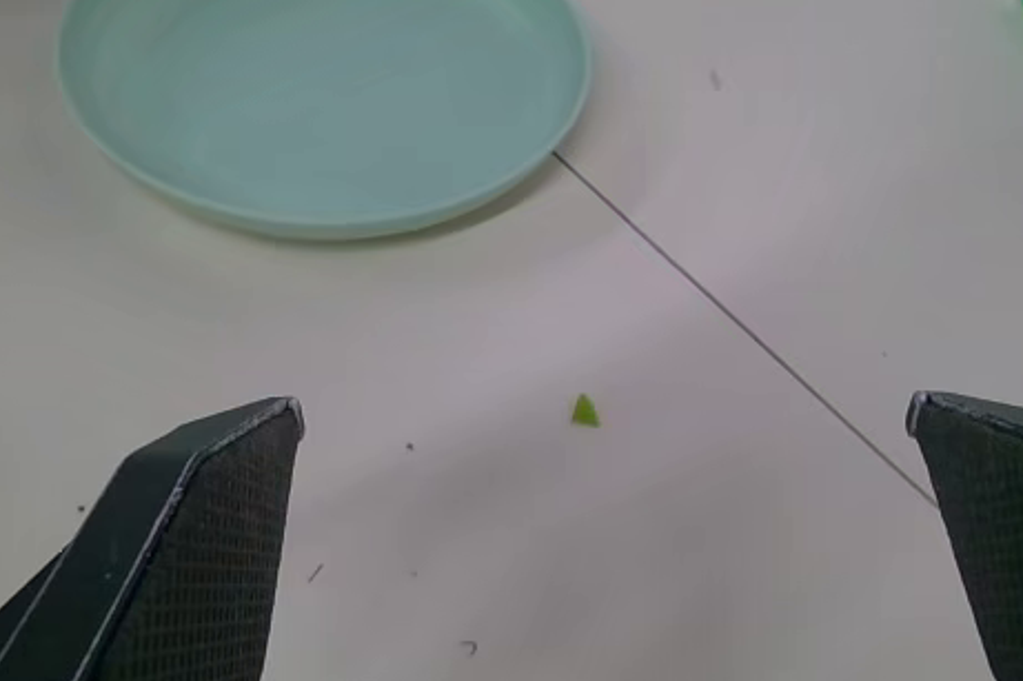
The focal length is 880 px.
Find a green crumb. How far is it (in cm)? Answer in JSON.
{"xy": [584, 413], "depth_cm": 28.1}
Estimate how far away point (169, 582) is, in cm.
6.7
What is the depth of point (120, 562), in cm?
6.5
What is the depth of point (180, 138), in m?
0.320
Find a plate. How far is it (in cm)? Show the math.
Location: (307, 65)
Edges: (58, 68), (589, 68)
Span in the image = 589 - 58 = 531 px
Physical span: about 20.2 cm
Depth = focal length * physical span / span in the image = 880 * 20.2 / 531 = 33.5 cm
